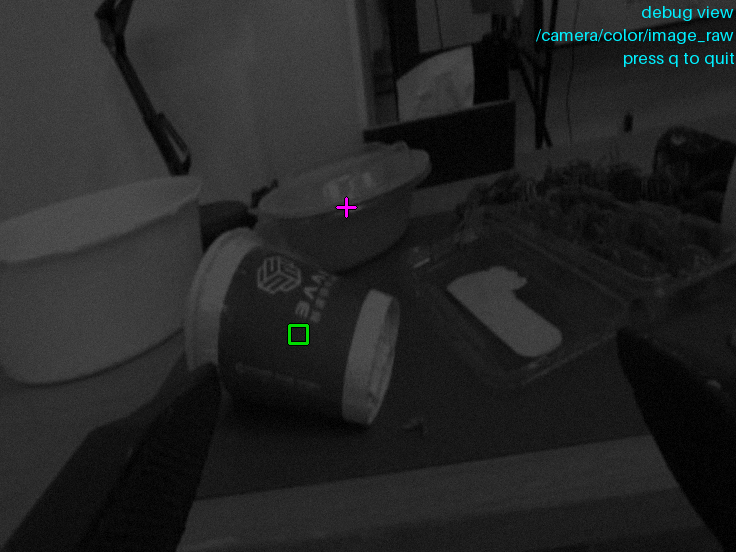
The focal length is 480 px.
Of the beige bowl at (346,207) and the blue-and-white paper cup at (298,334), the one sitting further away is the beige bowl.
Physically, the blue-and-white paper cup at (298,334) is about 13.0 cm in length.
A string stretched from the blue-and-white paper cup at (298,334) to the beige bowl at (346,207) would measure 18.8 cm.
